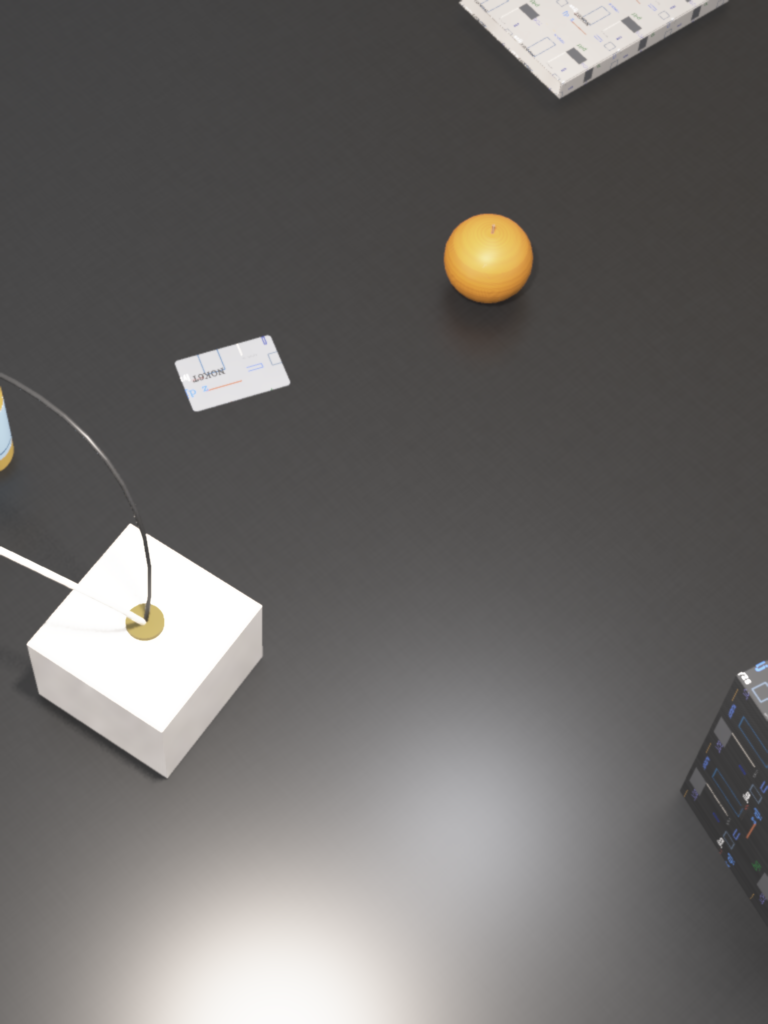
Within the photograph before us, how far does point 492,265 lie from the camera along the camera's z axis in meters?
1.624

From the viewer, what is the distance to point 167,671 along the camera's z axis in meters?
1.388

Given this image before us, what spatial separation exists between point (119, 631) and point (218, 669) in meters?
0.077

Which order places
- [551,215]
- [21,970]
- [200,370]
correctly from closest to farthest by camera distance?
[21,970], [200,370], [551,215]

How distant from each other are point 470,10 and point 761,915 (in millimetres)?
919

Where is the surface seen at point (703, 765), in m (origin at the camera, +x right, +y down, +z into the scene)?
(0.232, 0.184, 1.395)

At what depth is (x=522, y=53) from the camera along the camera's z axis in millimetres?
1818

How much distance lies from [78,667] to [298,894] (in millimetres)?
231

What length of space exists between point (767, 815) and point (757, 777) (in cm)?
3.1

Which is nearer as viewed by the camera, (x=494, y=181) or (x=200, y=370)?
(x=200, y=370)

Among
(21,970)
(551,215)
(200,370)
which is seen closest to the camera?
(21,970)

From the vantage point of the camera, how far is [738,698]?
129.3cm

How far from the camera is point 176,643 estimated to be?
1.400 metres

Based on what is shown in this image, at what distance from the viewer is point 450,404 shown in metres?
1.625

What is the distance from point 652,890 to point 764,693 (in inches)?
8.70

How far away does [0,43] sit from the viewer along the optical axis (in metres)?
1.803

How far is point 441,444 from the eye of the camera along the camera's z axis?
160.4 centimetres

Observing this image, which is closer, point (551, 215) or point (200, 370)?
point (200, 370)

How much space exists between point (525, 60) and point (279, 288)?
35.5cm

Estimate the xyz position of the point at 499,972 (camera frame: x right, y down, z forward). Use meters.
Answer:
(0.083, 0.331, 1.381)

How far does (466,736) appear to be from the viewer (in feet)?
4.830

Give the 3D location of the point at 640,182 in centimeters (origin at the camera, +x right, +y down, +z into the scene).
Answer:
(23.5, -30.2, 175.8)

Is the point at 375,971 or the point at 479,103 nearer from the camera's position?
the point at 375,971
